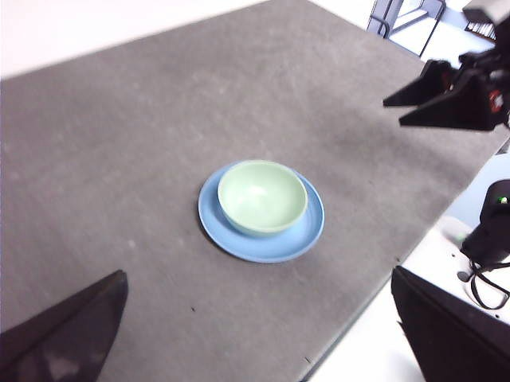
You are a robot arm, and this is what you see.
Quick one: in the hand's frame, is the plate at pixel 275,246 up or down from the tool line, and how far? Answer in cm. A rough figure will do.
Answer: 19 centimetres down.
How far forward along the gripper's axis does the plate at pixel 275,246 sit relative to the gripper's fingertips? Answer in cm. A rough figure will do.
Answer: ~37 centimetres.
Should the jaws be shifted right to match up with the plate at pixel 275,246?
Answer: Yes.
